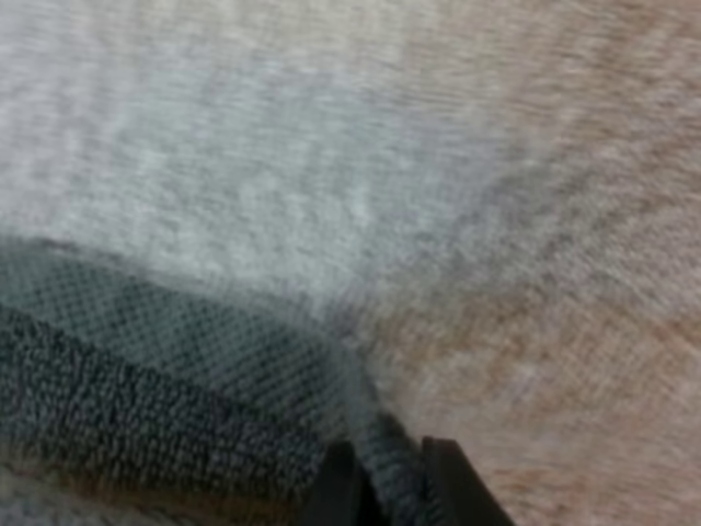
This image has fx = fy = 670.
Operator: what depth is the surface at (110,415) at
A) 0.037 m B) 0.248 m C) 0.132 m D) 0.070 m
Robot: C
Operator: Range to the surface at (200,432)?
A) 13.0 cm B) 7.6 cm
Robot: A
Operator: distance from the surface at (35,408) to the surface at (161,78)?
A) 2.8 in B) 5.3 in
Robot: A
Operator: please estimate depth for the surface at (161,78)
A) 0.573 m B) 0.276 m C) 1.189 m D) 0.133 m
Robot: D
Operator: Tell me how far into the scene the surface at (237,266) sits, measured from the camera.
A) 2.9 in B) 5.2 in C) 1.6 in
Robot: B
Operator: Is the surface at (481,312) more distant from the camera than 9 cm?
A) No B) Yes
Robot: B
